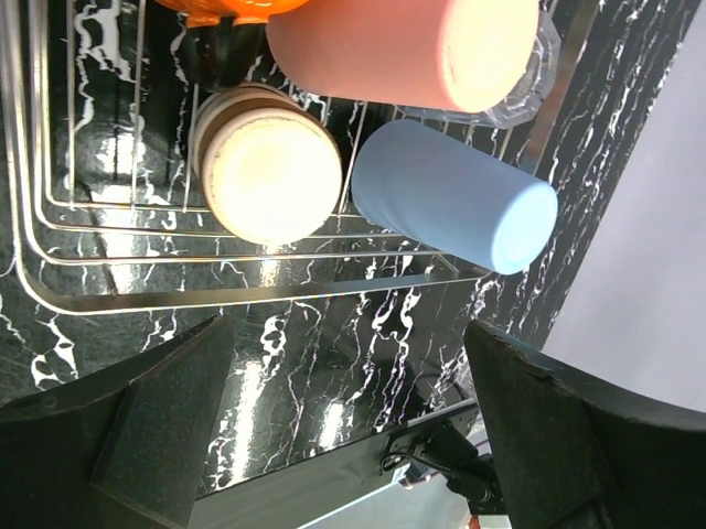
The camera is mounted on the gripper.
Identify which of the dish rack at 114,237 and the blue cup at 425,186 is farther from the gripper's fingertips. dish rack
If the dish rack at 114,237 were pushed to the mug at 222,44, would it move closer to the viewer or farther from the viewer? closer
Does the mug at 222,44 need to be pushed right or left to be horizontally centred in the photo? right
